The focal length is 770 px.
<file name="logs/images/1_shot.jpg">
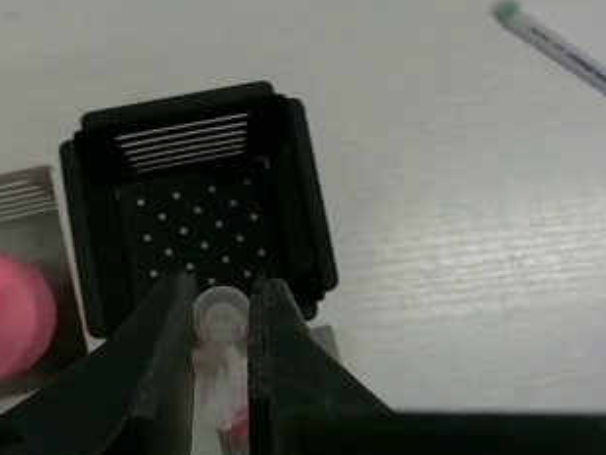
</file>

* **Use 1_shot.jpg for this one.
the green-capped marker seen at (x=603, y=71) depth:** 0.389 meters
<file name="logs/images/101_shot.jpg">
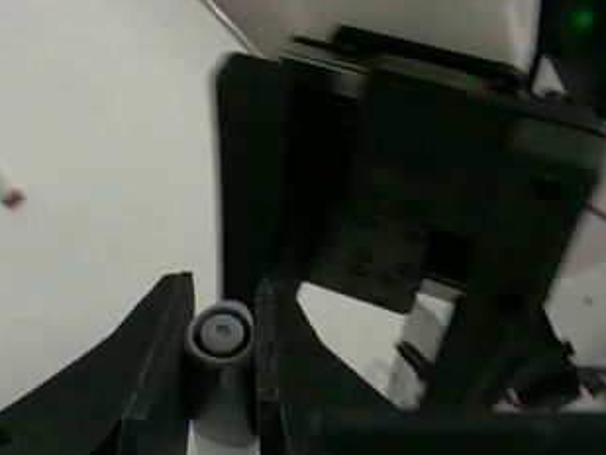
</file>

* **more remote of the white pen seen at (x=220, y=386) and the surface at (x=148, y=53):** the surface at (x=148, y=53)
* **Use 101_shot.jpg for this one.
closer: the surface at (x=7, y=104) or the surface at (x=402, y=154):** the surface at (x=402, y=154)
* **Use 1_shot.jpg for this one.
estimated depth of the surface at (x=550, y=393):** 0.373 meters
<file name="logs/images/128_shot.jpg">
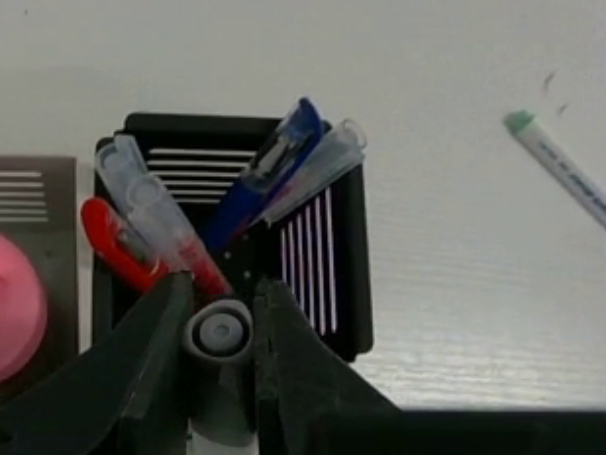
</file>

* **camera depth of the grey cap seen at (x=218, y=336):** 0.124 meters
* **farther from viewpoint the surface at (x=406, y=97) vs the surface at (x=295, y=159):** the surface at (x=406, y=97)
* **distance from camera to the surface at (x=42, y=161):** 0.232 meters
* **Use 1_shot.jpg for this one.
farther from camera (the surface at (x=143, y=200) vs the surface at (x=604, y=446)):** the surface at (x=143, y=200)
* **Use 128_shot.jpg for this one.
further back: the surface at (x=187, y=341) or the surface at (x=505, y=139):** the surface at (x=505, y=139)
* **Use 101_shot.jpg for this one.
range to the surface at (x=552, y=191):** 0.178 meters
